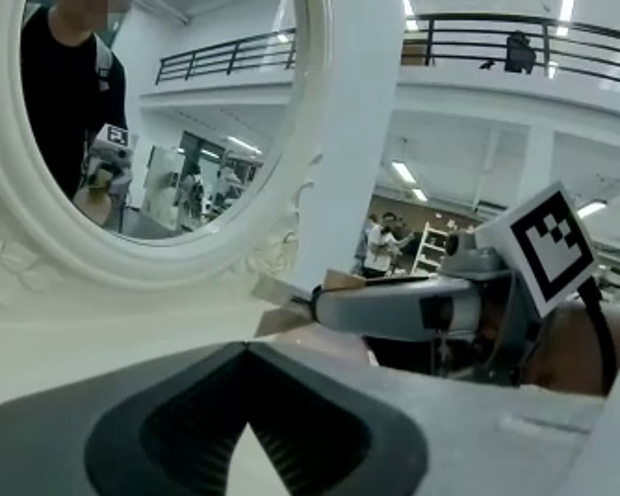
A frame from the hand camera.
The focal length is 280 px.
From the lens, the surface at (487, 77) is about 92.4 inches away.
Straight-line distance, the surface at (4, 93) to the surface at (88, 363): 10.1 inches.
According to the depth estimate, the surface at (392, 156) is 167.0 inches from the camera.
